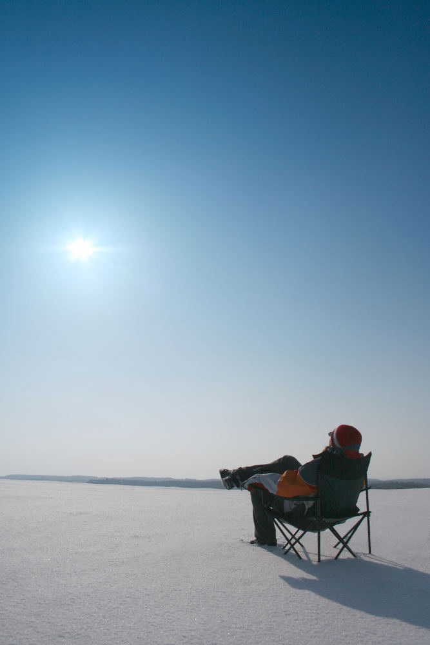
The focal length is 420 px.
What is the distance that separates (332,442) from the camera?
4457 mm

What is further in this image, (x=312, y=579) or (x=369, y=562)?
(x=369, y=562)

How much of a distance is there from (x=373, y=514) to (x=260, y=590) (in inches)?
193

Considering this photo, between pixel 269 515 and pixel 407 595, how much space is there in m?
1.71

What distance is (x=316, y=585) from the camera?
11.0 feet

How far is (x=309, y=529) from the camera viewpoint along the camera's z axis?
13.6 ft

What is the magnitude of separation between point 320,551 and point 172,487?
33.3 ft

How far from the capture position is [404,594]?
3.13 meters

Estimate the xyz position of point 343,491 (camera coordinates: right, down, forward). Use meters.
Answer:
(1.30, 1.71, 4.29)

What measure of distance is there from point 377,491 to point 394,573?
8.32 m

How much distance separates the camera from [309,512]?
4.25 meters

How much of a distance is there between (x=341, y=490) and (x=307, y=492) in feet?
1.22

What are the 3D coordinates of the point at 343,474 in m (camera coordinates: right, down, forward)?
(1.29, 1.52, 4.26)

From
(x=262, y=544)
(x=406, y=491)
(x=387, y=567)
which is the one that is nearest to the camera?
(x=387, y=567)

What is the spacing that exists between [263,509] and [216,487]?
10.7 meters

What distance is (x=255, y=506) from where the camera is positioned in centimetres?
488

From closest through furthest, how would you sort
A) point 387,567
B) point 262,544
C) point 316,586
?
point 316,586 → point 387,567 → point 262,544

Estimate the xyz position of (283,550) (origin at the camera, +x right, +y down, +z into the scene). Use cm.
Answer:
(76, 250, 465)

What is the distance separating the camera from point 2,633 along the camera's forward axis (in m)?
2.34

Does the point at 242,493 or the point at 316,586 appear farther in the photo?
the point at 242,493

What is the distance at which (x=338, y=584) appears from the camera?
3.40 meters

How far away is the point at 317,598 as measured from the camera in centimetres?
304

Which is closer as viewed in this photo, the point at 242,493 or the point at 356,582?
the point at 356,582
